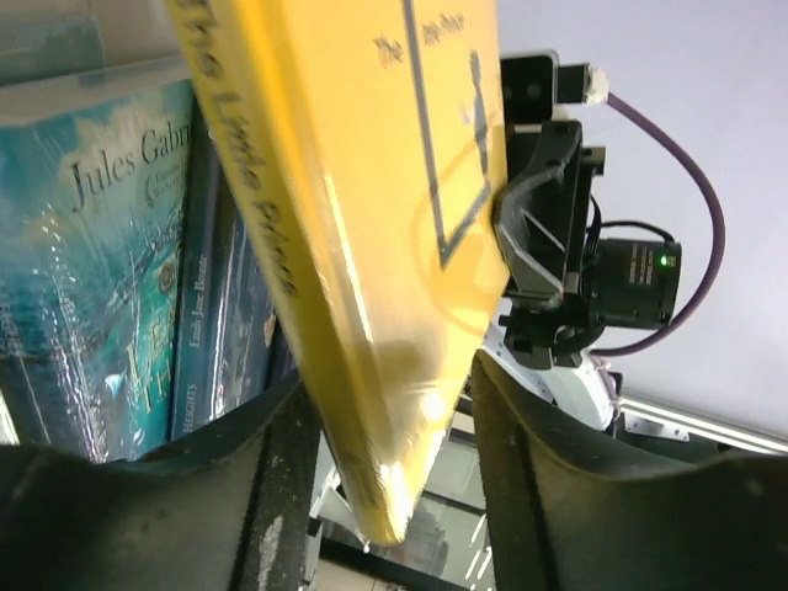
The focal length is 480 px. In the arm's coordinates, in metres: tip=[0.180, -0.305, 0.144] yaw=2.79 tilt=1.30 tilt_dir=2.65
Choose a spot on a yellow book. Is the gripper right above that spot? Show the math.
Yellow book: pixel (353, 113)
Spot straight below the gripper: (139, 292)
Offset right in the image ≈ 0.012 m
Offset up in the image ≈ 0.079 m
Image right, in the arm's axes = (cos(yaw), sin(yaw)) = (cos(2.79), sin(2.79)) = (-0.939, 0.344)
Image up, in the arm's axes = (-sin(yaw), cos(yaw)) = (-0.344, -0.939)
Move = offset right × image right + offset up × image up = 0.012 × (-0.939, 0.344) + 0.079 × (-0.344, -0.939) = (-0.038, -0.070) m
New position = tip + move = (0.180, -0.305) + (-0.038, -0.070) = (0.142, -0.375) m
Length of the move = √((-0.038)² + (-0.070)²) = 0.080 m
Lined up (within 0.02 m)? 0.080 ≥ 0.02, so no
